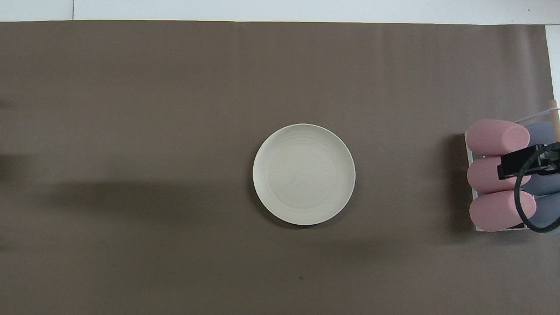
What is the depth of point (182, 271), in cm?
84.0
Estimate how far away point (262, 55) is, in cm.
88.9
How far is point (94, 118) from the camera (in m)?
0.876
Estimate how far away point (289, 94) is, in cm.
88.3
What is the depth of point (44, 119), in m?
0.875
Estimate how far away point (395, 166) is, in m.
0.860
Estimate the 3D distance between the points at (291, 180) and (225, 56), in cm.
33.1
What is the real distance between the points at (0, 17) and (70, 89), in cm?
25.9
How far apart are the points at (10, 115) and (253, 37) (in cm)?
59.5
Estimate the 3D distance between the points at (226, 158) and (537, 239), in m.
0.714
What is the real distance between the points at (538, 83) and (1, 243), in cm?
127.8
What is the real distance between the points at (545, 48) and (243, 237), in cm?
83.1
